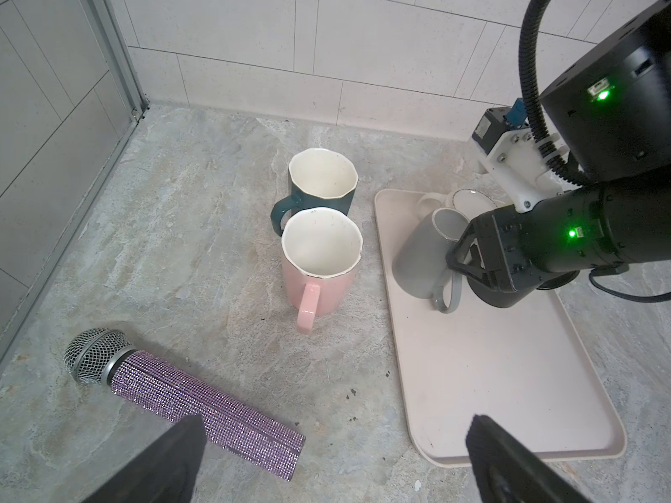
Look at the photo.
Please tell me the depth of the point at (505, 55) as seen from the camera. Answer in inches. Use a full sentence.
From where the picture was taken, the point at (505, 55) is about 22.1 inches away.
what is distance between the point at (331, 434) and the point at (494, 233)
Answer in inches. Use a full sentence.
distance from the point at (331, 434) to the point at (494, 233) is roughly 9.5 inches
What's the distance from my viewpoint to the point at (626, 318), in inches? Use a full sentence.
From the lens, the point at (626, 318) is about 17.1 inches away.
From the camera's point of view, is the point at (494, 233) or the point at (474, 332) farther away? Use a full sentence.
Ranking the point at (474, 332) and the point at (494, 233) by depth, the farther comes out as the point at (474, 332).
